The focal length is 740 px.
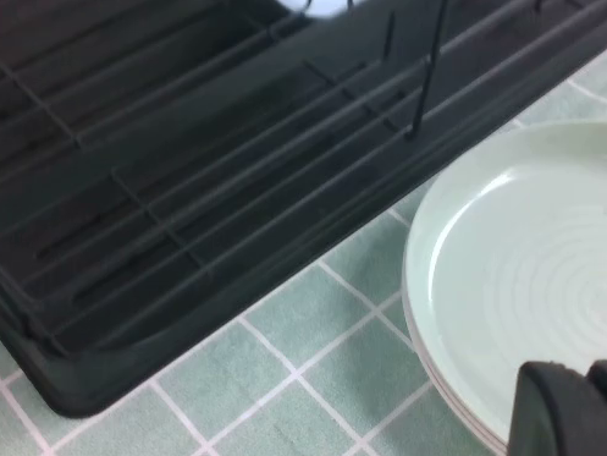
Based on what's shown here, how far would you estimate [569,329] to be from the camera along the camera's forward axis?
320 millimetres

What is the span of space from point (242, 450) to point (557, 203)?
187mm

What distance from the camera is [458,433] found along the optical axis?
0.971 feet

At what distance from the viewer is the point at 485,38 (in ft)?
1.454

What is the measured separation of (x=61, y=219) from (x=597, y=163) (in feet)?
0.860

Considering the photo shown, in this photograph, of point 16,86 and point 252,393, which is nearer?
point 252,393

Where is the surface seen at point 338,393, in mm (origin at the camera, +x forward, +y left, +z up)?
(308, -15, -69)

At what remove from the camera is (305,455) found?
294mm

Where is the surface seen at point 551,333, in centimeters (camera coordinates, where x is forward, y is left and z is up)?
(31.9, -10.6, -4.5)

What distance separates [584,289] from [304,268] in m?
0.125

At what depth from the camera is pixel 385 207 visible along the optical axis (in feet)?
1.213

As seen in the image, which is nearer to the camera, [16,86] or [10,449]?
[10,449]

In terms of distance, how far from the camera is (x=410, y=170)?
0.379 meters

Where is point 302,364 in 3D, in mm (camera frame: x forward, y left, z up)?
(316, 1, -59)

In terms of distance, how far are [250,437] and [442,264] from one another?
0.370 ft

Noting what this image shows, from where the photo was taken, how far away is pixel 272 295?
1.113 ft

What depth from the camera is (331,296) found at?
0.337 metres

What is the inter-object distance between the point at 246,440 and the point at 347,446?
4.1 cm

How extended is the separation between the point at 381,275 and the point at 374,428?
75 mm

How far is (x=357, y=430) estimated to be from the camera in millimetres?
298
